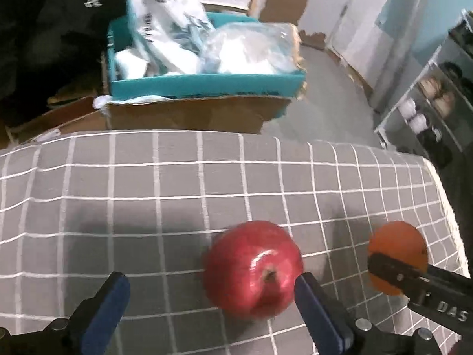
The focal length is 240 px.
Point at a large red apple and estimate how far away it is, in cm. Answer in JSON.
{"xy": [254, 265], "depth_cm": 14.3}
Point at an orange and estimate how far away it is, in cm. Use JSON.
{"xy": [396, 239], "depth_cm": 15.0}
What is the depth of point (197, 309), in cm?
17.8
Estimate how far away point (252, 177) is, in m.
0.231
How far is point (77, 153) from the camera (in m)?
0.193
